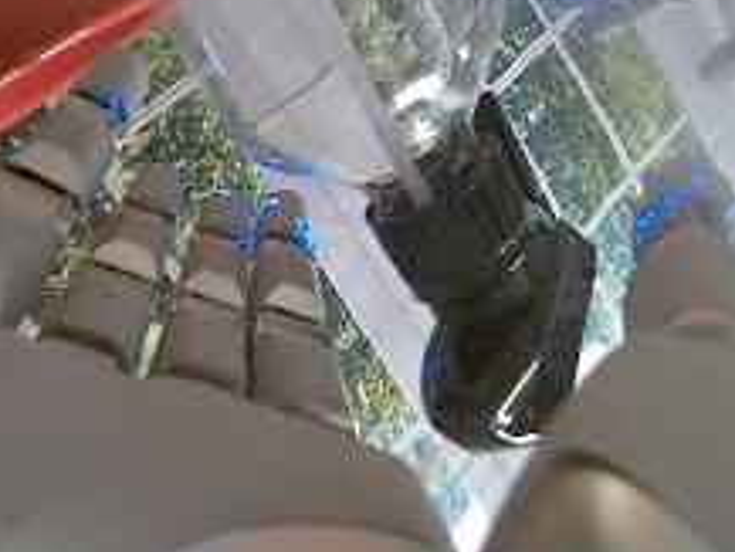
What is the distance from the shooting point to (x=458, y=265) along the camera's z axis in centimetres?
15.3

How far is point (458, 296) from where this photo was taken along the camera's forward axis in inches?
6.15

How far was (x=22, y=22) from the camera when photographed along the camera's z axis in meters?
0.194

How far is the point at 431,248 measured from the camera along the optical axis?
0.152 meters

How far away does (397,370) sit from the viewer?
0.784 metres

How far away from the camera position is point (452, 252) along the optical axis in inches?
5.97

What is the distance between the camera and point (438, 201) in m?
0.148

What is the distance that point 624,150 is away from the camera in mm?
945

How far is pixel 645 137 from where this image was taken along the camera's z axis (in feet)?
3.160
